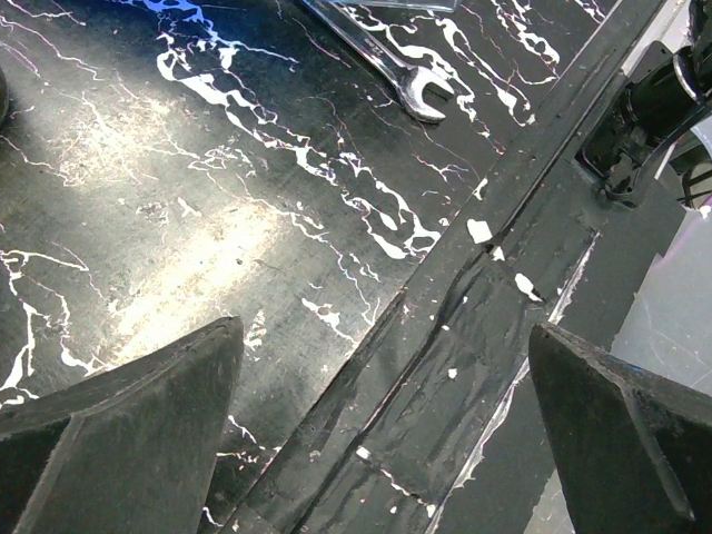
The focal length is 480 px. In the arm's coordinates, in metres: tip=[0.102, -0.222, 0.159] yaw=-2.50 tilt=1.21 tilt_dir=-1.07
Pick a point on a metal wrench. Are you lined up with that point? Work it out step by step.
Metal wrench: at (396, 72)
Spot straight below the gripper: (297, 374)
Offset right in the image ≈ 0.059 m
Offset up in the image ≈ 0.224 m
Image right, in the arm's axes = (cos(yaw), sin(yaw)) = (cos(-2.50), sin(-2.50)) = (-0.801, -0.598)
Image up, in the arm's axes = (-sin(yaw), cos(yaw)) = (0.598, -0.801)
Move = offset right × image right + offset up × image up = 0.059 × (-0.801, -0.598) + 0.224 × (0.598, -0.801) = (0.087, -0.215) m
Target = tip + move = (0.102, -0.222) + (0.087, -0.215) = (0.189, -0.437) m
Length of the move = √(0.087² + (-0.215)²) = 0.232 m
Lined up (within 0.02 m)? 0.232 ≥ 0.02, so no
